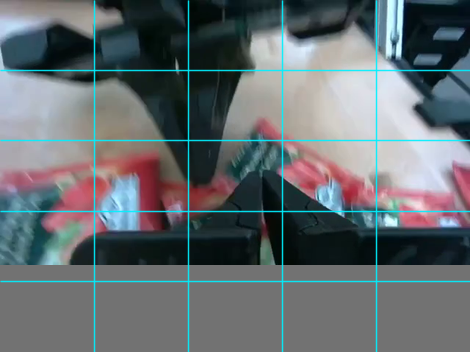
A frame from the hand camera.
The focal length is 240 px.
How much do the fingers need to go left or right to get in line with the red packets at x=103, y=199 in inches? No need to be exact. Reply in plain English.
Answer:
Estimate: 3 inches to the left.
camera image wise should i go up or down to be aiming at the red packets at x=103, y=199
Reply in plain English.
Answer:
Down, as the camera sees it.
